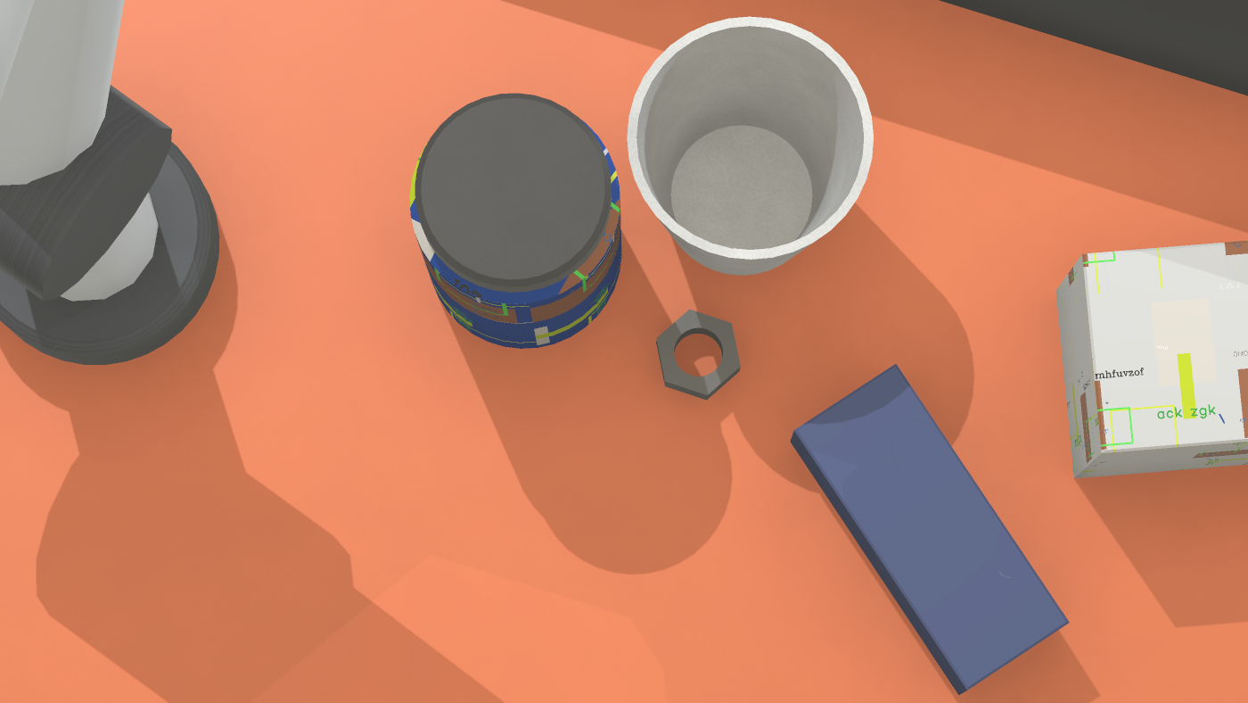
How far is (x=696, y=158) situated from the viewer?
4.313 feet

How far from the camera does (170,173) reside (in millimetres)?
1283

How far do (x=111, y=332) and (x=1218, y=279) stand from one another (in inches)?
14.15

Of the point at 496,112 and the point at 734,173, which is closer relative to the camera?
the point at 496,112

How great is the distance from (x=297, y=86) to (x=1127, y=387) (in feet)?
0.996

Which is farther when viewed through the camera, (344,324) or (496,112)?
(344,324)

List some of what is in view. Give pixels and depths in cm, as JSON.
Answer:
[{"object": "cup", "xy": [749, 142], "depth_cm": 131.5}, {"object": "nut", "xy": [710, 329], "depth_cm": 129.7}]

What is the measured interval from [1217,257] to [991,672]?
0.502 feet

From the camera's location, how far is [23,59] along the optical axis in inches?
40.86

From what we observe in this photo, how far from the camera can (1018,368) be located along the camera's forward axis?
1309mm

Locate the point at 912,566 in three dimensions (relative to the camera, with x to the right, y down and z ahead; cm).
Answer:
(9.4, 7.0, 126.5)

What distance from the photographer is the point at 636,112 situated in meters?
1.212

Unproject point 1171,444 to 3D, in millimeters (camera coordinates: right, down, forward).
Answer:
(173, 29, 1225)

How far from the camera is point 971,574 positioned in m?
1.264

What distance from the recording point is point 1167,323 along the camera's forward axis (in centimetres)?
123.0

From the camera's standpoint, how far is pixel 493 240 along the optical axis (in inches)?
46.67

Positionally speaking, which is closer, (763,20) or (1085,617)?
(763,20)

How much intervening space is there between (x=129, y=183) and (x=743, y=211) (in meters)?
0.256
